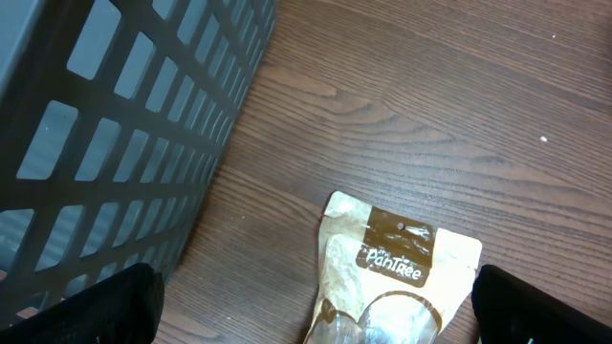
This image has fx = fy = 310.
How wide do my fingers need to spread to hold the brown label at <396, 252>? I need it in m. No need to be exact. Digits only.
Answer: 0.07
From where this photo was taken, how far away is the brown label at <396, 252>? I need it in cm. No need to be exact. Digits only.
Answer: 30
